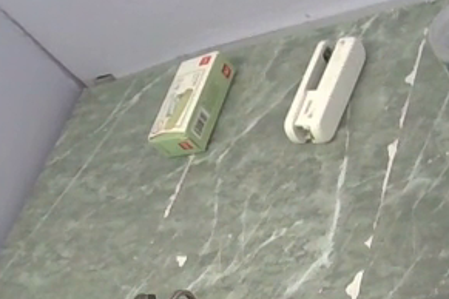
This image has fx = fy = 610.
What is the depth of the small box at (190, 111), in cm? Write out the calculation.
True size ≈ 12.3 cm
Edges: (170, 157), (217, 51)
Apparent size = √((217 − 170)² + (157 − 51)²) = 116 px
Depth = focal length × true size ÷ apparent size = 610 × 12.3 ÷ 116 = 64.7 cm
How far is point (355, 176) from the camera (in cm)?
48.5
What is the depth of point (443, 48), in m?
0.432
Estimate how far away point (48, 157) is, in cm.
83.5
